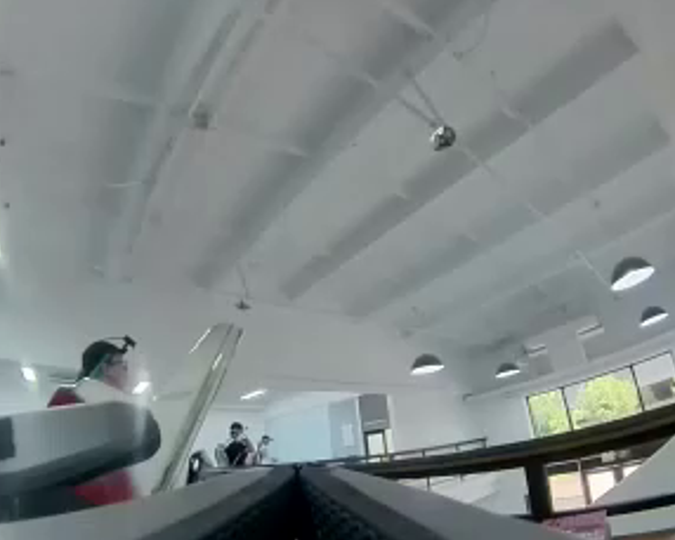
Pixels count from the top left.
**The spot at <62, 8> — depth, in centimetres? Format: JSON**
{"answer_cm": 153.4}

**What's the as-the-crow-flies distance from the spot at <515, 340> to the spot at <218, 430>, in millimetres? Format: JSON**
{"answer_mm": 6079}

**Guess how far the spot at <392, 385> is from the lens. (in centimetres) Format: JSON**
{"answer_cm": 599.8}

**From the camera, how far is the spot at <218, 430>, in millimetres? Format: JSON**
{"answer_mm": 5506}

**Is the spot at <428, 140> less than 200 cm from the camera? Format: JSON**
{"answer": false}

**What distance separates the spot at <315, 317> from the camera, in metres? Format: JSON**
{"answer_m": 5.591}

